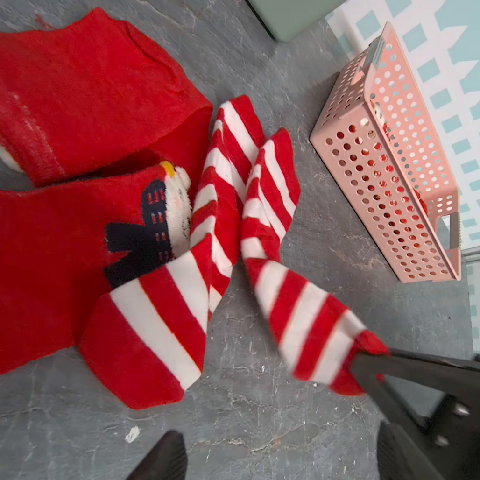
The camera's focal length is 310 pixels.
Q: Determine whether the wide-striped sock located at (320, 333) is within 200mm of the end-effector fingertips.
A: yes
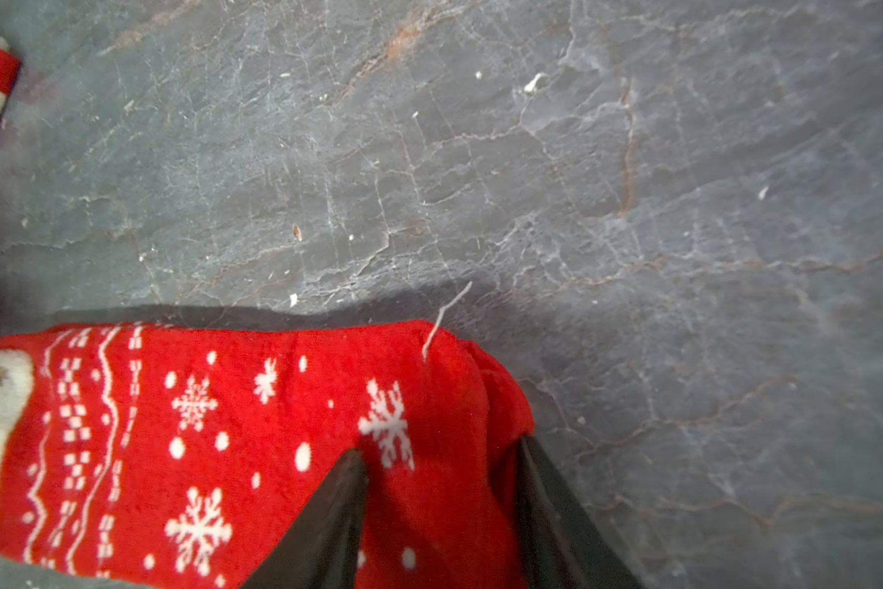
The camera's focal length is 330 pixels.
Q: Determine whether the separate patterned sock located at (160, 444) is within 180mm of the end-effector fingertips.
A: yes
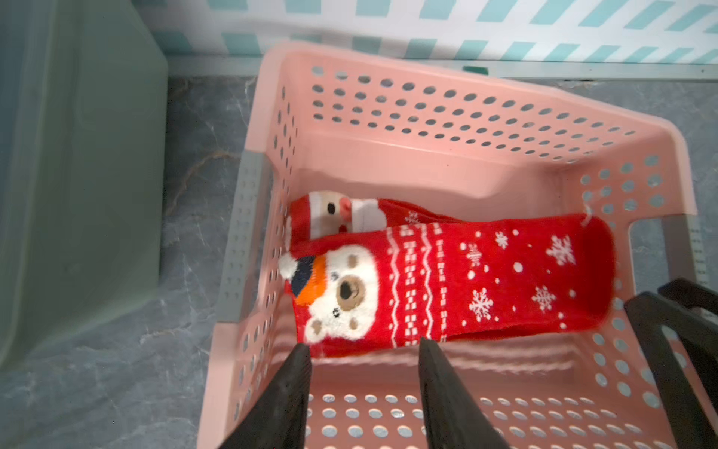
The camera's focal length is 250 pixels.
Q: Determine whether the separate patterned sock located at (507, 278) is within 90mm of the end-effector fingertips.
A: no
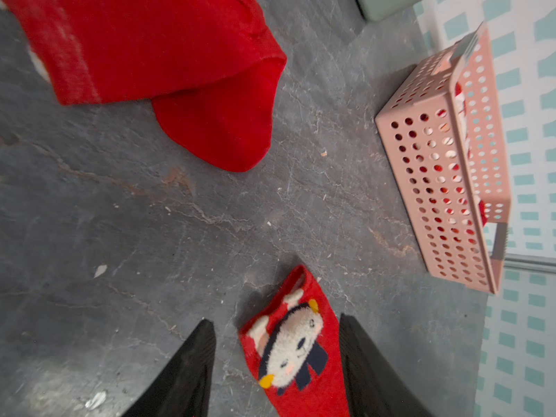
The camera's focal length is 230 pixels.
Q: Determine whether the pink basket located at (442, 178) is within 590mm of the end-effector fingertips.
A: yes
